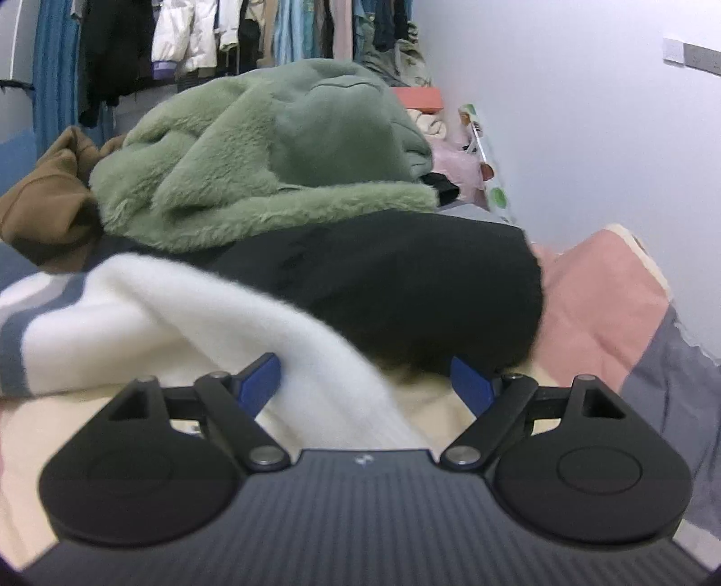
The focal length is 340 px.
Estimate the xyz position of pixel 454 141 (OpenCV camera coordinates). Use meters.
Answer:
(0.441, -0.706, 1.522)

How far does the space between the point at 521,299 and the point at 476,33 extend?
166.7cm

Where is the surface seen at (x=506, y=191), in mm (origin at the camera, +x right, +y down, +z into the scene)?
(626, -408, 1354)

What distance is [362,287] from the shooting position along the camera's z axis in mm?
185

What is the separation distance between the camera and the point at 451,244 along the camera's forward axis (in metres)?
0.186

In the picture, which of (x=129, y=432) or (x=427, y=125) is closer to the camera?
(x=129, y=432)

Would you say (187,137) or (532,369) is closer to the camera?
(532,369)

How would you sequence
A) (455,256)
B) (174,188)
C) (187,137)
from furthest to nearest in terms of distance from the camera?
(187,137)
(174,188)
(455,256)

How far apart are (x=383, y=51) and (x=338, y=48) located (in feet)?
0.962

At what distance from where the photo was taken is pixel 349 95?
34.9cm

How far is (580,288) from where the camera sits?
0.800 ft

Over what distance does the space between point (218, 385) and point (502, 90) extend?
1584 mm

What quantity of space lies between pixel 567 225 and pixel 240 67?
1.415 meters

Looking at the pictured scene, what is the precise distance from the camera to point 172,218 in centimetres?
30.1

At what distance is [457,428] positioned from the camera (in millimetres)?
173

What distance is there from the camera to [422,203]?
0.284m

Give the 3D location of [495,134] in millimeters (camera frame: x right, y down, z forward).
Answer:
(586, -673, 1331)

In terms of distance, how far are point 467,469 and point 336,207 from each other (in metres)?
0.250

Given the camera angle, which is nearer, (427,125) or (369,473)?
(369,473)

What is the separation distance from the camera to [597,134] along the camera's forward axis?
910 millimetres

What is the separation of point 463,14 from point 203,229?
5.719ft

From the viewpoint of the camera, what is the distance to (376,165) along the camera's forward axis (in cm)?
36.4

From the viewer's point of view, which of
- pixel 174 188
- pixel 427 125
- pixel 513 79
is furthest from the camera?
pixel 427 125
